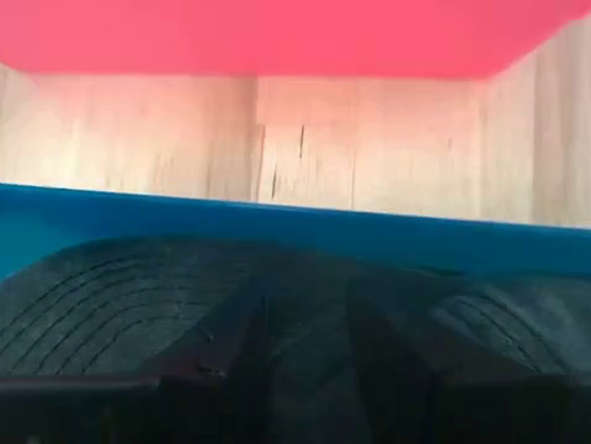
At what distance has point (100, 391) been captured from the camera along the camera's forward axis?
0.03 meters

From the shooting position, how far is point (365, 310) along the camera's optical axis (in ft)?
0.30

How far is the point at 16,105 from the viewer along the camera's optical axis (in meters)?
0.18

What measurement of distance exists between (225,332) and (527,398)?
46 millimetres

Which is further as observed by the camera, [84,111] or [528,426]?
[84,111]

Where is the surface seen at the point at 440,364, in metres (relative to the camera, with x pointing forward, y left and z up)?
(0.064, -0.023, -0.022)

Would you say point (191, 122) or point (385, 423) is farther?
point (191, 122)

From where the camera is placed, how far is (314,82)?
171mm

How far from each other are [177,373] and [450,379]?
40 millimetres

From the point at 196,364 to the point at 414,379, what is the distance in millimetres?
37

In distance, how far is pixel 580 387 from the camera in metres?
0.04

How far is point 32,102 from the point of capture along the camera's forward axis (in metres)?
0.18

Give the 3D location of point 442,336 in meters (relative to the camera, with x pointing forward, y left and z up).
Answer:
(0.074, -0.027, -0.021)

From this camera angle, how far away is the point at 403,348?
7.3 cm

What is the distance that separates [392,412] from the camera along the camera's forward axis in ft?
0.26

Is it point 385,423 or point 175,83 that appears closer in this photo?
point 385,423
